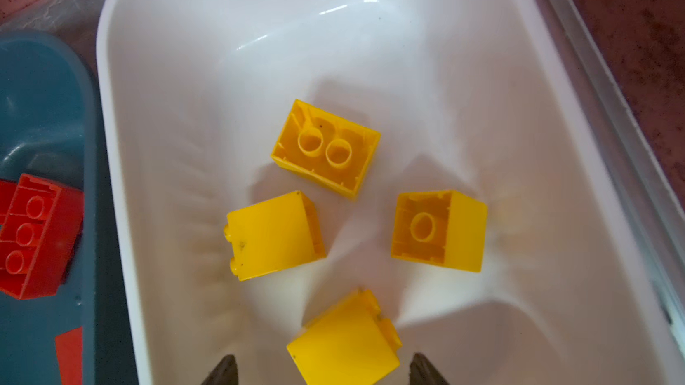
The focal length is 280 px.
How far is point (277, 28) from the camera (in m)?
0.170
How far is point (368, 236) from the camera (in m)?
0.155
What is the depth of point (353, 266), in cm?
15.4
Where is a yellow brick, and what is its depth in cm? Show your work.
Position in the image: (347, 344)
Edges: (304, 378), (389, 320)
Size in the image = sqrt((389 - 304)**2 + (378 - 320)**2) = 103 px
True size ~ 4.5 cm
Distance from the camera = focal length * true size / size in the image = 280 * 4.5 / 103 = 12.2 cm
